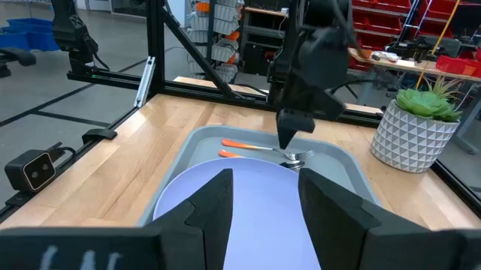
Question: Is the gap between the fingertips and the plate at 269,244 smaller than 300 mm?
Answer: yep

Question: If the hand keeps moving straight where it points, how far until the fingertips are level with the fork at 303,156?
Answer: 382 mm

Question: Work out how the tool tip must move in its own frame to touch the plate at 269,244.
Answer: 26 mm right, 189 mm down, 155 mm forward

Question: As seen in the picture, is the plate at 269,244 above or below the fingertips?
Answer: below

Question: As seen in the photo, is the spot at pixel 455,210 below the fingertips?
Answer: yep

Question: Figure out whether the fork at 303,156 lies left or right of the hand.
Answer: right

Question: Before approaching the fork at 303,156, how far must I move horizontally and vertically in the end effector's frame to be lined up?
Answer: 121 mm right, 166 mm down

